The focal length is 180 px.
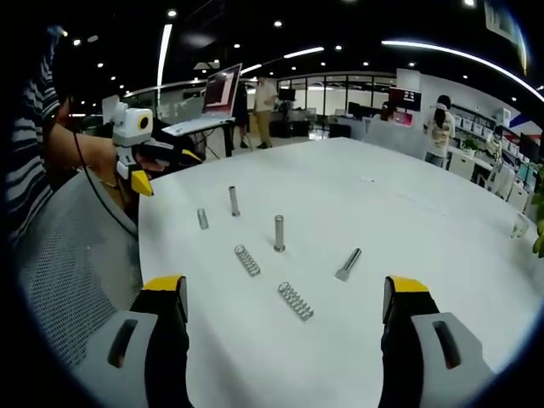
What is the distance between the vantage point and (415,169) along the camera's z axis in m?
0.629

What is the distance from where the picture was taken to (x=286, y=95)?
4.097m

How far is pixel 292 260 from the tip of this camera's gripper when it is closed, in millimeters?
121

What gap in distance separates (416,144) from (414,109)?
2.699 metres

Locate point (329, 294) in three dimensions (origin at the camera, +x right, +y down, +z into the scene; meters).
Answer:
(0.061, 0.112, 0.191)

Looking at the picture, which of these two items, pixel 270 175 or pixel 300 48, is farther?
pixel 300 48

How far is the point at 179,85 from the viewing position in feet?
12.866

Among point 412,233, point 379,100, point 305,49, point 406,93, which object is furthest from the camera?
point 379,100

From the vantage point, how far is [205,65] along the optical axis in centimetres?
378.4

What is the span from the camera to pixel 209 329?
0.148 meters

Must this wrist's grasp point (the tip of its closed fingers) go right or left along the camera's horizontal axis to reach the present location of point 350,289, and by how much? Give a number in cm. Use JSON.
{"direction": "right", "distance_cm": 8.6}

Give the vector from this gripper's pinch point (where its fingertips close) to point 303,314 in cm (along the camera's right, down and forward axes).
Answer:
(2.3, 6.2, 4.5)

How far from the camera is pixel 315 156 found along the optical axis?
70.3cm

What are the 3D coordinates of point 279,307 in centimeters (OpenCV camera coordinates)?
(0.0, 11.9, 17.9)

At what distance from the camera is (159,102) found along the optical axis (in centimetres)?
379.7

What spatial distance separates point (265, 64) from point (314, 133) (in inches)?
104.79

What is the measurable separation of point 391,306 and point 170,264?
27.6 cm

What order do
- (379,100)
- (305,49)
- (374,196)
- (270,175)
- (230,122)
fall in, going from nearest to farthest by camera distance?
(374,196) → (270,175) → (230,122) → (305,49) → (379,100)

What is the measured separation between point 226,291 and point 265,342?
0.272 feet

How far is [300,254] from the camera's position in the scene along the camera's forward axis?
0.835 ft

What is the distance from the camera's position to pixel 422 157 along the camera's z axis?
2.651 feet

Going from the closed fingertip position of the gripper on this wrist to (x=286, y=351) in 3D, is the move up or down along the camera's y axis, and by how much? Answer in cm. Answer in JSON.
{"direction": "down", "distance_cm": 8.5}

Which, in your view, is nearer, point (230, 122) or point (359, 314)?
point (359, 314)

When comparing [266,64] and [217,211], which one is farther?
[266,64]

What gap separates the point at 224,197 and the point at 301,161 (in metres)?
0.350

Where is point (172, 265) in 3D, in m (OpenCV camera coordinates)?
(-0.160, 0.096, 0.224)

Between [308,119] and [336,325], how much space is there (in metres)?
5.322
